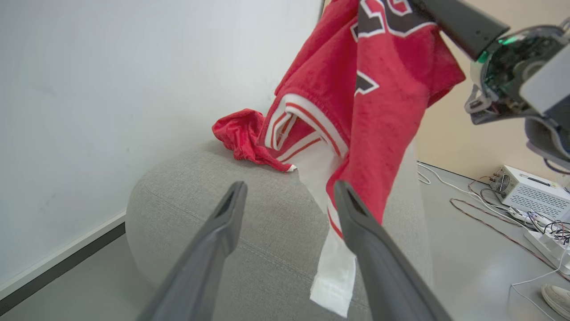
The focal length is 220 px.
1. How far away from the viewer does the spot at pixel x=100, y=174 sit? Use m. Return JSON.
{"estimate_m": 0.528}
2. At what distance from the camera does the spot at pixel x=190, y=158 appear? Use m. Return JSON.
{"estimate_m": 0.439}
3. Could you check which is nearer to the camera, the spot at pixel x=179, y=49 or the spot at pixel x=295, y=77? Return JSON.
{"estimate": "spot at pixel x=295, y=77"}
